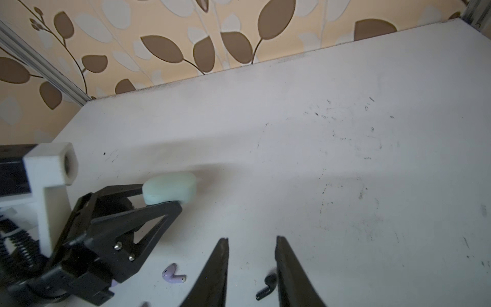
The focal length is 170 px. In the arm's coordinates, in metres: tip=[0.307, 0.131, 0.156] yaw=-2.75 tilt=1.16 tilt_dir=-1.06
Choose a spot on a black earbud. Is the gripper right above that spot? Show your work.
Black earbud: at (266, 288)
Going straight down, the gripper lands at: (281, 273)
Offset right in the picture ≈ -0.017 m
Offset up in the picture ≈ -0.013 m
Picture right, in the arm's axes = (cos(yaw), sin(yaw)) = (cos(-2.75), sin(-2.75)) = (-0.924, -0.382)
Picture up, in the arm's axes = (-sin(yaw), cos(yaw)) = (0.382, -0.924)
Move = offset right * picture right + offset up * picture up = -0.017 * (-0.924, -0.382) + (-0.013) * (0.382, -0.924) = (0.011, 0.019) m
Target = tip + move = (0.307, 0.131) + (0.011, 0.019) = (0.318, 0.150) m
Distance to move = sqrt(0.011^2 + 0.019^2) = 0.022 m
Lined up (within 0.02 m)? 0.022 >= 0.02, so no
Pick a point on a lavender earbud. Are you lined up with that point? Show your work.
Lavender earbud: at (173, 276)
Going straight down, the gripper lands at: (281, 273)
Offset right in the picture ≈ -0.146 m
Offset up in the picture ≈ 0.001 m
Picture right, in the arm's axes = (cos(yaw), sin(yaw)) = (cos(-2.75), sin(-2.75)) = (-0.924, -0.382)
Picture up, in the arm's axes = (-sin(yaw), cos(yaw)) = (0.382, -0.924)
Move = offset right * picture right + offset up * picture up = -0.146 * (-0.924, -0.382) + 0.001 * (0.382, -0.924) = (0.135, 0.055) m
Target = tip + move = (0.307, 0.131) + (0.135, 0.055) = (0.442, 0.186) m
Distance to move = sqrt(0.135^2 + 0.055^2) = 0.146 m
Lined up (within 0.02 m)? 0.146 >= 0.02, so no
